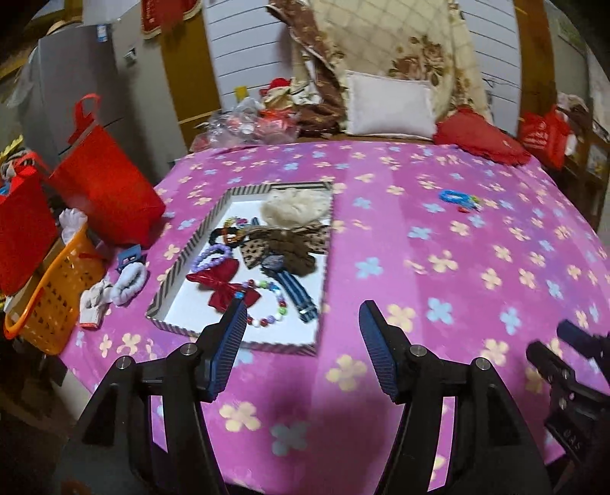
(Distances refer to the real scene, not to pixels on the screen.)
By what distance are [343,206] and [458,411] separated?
0.417 meters

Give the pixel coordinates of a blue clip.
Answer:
(130, 257)

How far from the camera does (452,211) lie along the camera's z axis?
0.393 m

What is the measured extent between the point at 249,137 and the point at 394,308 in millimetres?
886

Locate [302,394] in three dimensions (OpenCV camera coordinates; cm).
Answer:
(0.1, 14.8, 20.6)

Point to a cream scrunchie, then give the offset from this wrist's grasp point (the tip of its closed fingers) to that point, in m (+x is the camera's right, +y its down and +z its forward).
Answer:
(294,206), offset (-0.012, -0.108, 0.270)

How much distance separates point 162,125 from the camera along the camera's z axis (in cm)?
124.4

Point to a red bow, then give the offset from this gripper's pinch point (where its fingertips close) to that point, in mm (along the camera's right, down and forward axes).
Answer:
(223,284), offset (-106, 14, 175)

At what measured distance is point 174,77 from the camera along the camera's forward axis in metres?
0.984

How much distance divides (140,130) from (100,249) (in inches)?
52.96

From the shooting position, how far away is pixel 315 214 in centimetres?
39.8

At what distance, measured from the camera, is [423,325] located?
0.791 ft

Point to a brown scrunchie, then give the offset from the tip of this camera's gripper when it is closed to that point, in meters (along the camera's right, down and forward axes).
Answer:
[290,244], offset (-0.015, -0.041, 0.197)

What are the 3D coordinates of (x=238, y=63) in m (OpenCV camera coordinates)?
(-0.349, -1.021, 0.958)

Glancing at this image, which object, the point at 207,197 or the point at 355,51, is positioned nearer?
the point at 207,197

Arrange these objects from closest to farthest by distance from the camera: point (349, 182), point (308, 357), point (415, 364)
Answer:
point (415, 364), point (308, 357), point (349, 182)

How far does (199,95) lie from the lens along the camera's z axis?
3.535 ft

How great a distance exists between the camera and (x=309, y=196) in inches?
16.83

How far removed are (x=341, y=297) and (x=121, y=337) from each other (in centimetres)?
34.3

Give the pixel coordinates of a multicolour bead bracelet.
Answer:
(273, 305)

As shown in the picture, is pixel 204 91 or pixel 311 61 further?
pixel 204 91

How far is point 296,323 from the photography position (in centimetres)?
27.0

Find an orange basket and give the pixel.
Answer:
[46, 301]
